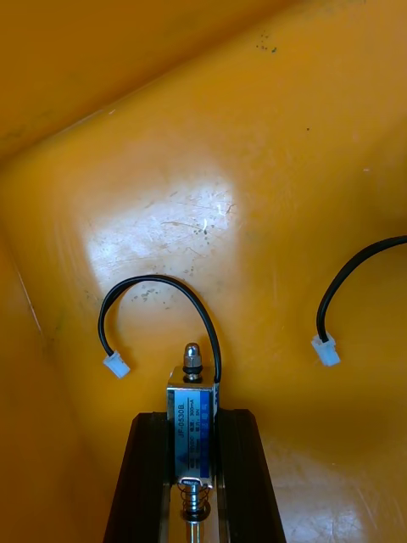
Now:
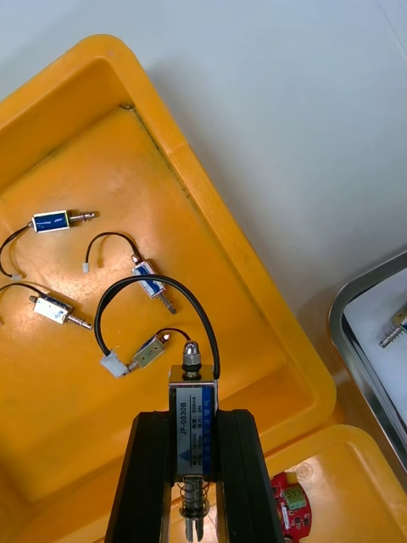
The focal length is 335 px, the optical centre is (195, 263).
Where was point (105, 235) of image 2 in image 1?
out of view
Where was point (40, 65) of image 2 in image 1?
out of view
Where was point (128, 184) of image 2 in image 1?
out of view
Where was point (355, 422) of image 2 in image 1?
out of view
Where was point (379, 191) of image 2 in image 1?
out of view
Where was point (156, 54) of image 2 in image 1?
out of view
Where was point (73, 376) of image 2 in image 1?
out of view
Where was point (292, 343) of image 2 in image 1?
out of view
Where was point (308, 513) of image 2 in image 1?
out of view
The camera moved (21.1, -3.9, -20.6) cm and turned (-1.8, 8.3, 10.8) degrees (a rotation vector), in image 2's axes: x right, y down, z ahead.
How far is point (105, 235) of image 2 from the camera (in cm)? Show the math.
Same point in image 1: out of view, so can't triangulate
Depth by eye ≈ 29.4 cm
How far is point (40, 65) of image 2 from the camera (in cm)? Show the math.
Same point in image 1: out of view, so can't triangulate
Depth by eye ≈ 28.5 cm
